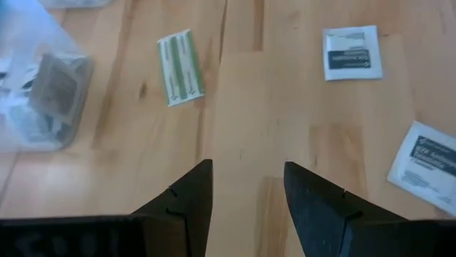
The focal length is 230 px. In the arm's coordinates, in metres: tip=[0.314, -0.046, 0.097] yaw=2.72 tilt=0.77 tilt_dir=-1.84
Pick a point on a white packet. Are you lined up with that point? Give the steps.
White packet: pixel (352, 61)
Spot straight below the gripper: (258, 197)
Error right in the picture ~ 0.094 m
Error up in the picture ~ 0.120 m
Picture right, in the arm's axes = (cos(yaw), sin(yaw)) = (cos(2.72), sin(2.72)) = (-0.912, 0.409)
Picture up, in the arm's axes = (-sin(yaw), cos(yaw)) = (-0.409, -0.912)
Move = error right * picture right + error up * picture up = 0.094 * (-0.912, 0.409) + 0.120 * (-0.409, -0.912) = (-0.135, -0.071) m
Goal = tip + move = (0.314, -0.046) + (-0.135, -0.071) = (0.179, -0.117) m
Length of the move = sqrt((-0.135)**2 + (-0.071)**2) = 0.153 m
Lined up (within 0.02 m)? 0.153 >= 0.02, so no
